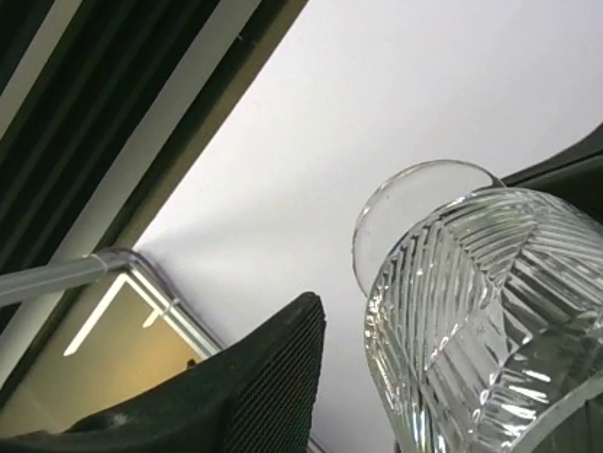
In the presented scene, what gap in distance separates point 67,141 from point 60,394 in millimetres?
1611

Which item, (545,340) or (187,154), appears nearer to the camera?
(545,340)

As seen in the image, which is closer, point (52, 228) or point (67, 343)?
point (52, 228)

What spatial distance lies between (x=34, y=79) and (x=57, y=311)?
1534 mm

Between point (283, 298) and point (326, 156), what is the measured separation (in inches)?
9.30

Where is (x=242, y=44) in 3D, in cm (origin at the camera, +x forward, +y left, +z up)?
(279.3, 24.0, 78.5)

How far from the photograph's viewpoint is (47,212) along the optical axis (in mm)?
2939

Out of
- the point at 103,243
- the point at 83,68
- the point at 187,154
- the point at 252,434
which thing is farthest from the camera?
the point at 103,243

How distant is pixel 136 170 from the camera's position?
3031 millimetres

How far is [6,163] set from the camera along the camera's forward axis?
254.1 centimetres

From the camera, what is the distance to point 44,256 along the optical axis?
10.454 feet

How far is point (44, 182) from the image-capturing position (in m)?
2.769

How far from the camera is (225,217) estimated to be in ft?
3.415

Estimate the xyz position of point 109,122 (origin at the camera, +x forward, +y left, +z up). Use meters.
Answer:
(2.776, 0.772, 0.429)

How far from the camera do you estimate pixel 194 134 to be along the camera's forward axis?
296.4 centimetres

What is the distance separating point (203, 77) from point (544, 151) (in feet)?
7.280

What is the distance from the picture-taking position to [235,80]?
111.88 inches

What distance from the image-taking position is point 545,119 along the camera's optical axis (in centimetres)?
78.8

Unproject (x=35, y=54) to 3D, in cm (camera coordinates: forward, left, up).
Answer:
(224.6, 85.5, 56.5)

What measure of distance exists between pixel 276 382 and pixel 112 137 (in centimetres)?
288.6

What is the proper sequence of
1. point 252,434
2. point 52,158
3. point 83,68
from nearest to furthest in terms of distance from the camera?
point 252,434 → point 83,68 → point 52,158

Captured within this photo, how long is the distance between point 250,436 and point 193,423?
15 mm

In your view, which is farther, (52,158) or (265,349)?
(52,158)
